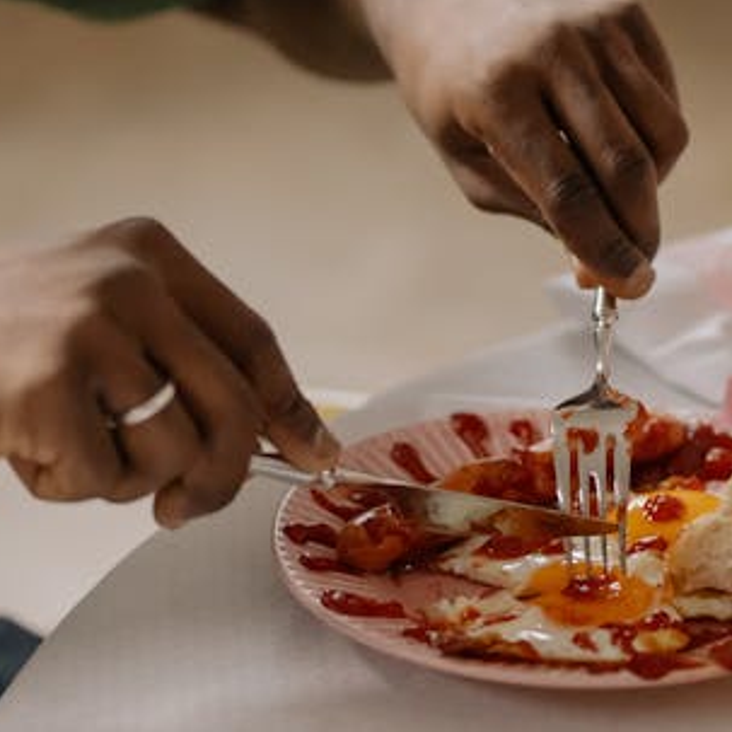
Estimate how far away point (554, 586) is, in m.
0.931
